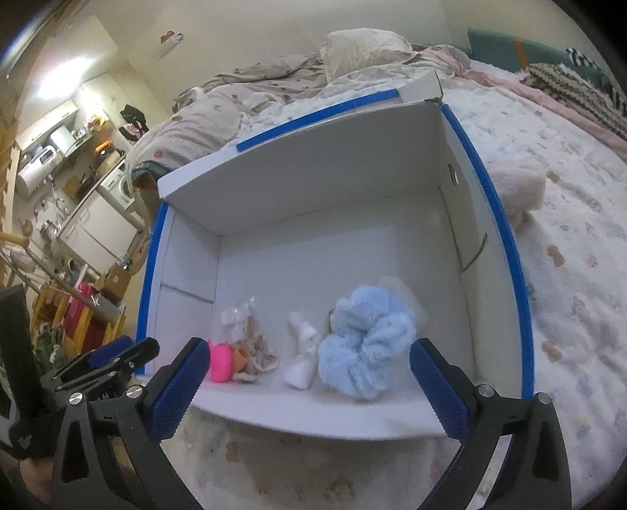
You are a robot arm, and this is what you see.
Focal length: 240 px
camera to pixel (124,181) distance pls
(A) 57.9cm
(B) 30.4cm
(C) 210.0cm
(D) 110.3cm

(C) 210.0cm

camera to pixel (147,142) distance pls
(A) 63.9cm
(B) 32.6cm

(A) 63.9cm

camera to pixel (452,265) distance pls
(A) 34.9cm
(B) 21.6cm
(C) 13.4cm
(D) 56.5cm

(B) 21.6cm

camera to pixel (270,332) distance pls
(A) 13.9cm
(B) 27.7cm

(B) 27.7cm

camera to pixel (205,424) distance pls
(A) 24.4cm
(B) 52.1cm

(A) 24.4cm

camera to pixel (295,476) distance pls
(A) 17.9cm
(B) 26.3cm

(A) 17.9cm

